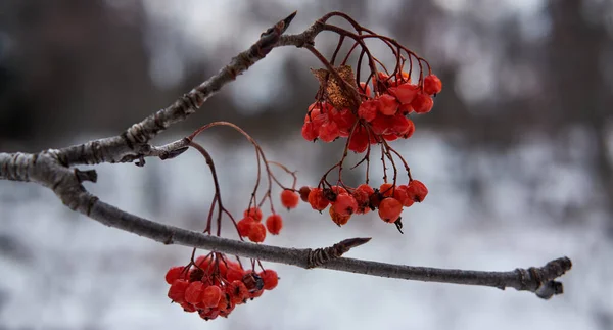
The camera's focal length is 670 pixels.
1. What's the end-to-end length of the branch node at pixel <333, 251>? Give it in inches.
1.0 inches
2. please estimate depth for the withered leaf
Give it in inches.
10.9 inches
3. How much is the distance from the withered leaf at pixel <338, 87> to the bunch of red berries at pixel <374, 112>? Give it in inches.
0.9 inches
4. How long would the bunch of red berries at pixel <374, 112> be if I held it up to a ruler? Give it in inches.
2.4 inches
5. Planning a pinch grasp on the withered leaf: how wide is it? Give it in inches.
0.6 inches
